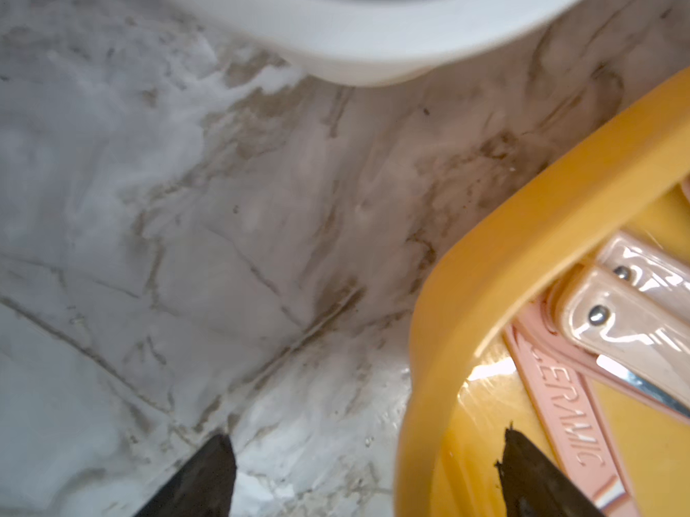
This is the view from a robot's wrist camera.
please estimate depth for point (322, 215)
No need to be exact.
That's 11 cm.
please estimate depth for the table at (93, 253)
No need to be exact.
That's 12 cm.
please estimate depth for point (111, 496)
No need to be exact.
That's 13 cm.
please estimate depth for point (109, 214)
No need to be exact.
That's 11 cm.
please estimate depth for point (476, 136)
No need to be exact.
That's 10 cm.
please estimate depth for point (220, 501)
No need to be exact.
That's 9 cm.
